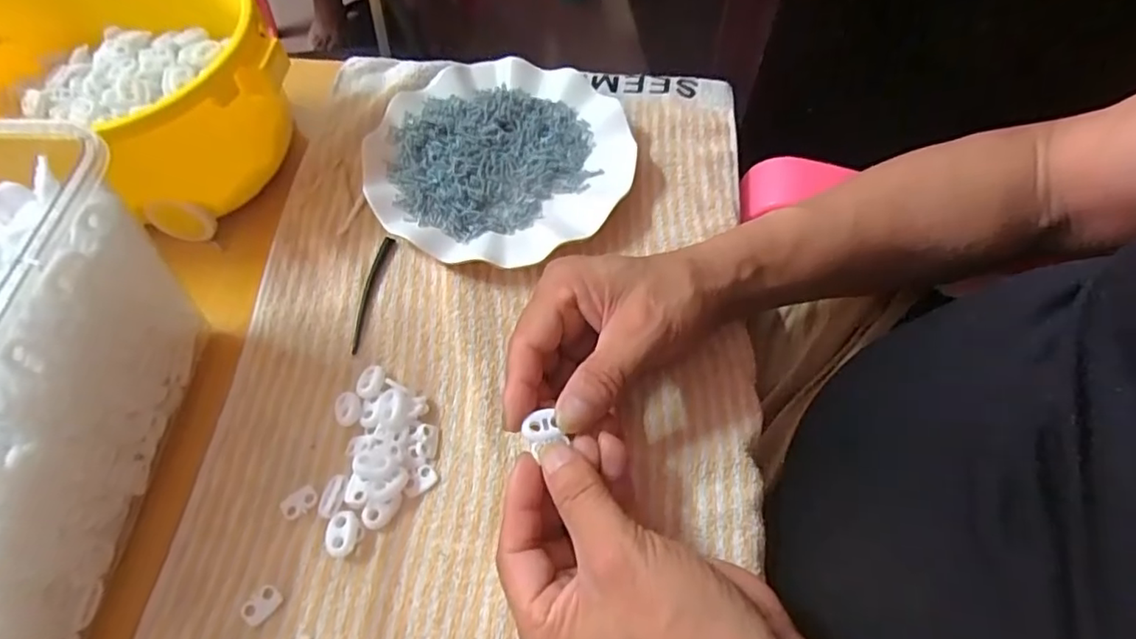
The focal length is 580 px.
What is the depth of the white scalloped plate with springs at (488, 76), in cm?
41.5
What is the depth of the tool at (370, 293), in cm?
37.3
